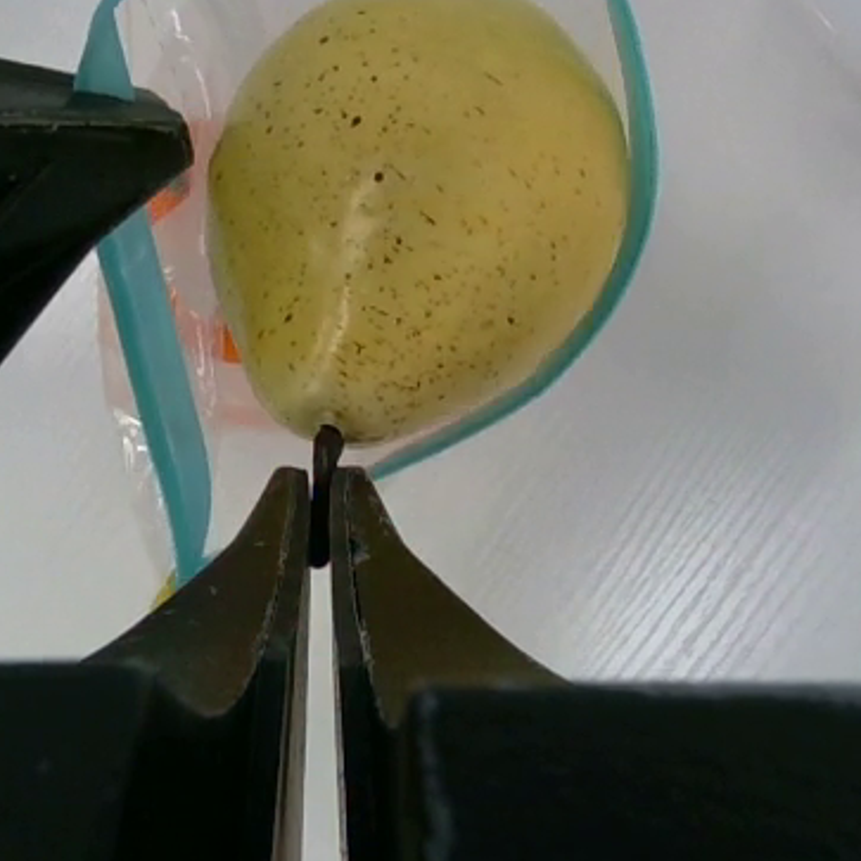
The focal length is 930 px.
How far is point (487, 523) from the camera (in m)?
0.31
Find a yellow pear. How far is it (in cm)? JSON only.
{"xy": [423, 176], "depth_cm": 13.4}
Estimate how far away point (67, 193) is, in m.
0.17
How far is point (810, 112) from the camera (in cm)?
29.5
